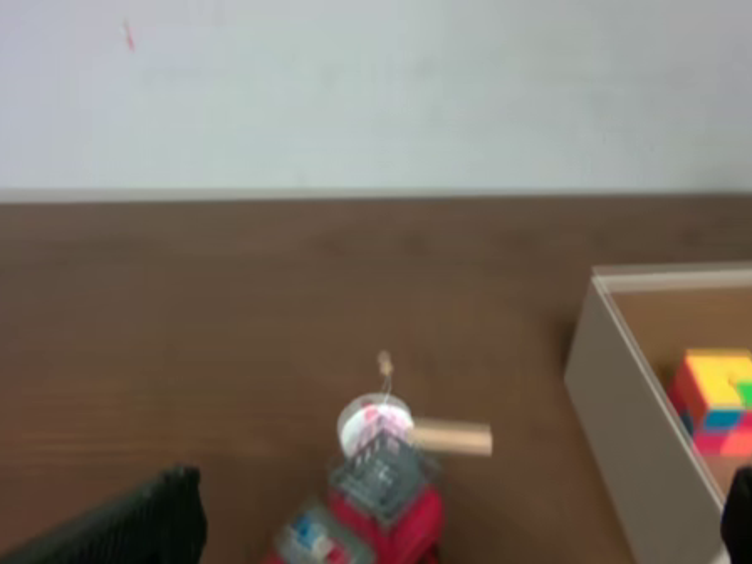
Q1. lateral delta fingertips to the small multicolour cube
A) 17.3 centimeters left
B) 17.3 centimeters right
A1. B

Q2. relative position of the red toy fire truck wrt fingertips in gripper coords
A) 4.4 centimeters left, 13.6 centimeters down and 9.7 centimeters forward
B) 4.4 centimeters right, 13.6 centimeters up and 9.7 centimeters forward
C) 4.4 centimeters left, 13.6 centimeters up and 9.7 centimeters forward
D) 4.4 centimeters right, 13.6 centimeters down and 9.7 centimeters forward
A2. A

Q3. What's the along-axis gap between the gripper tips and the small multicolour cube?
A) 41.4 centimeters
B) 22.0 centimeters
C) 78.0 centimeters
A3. B

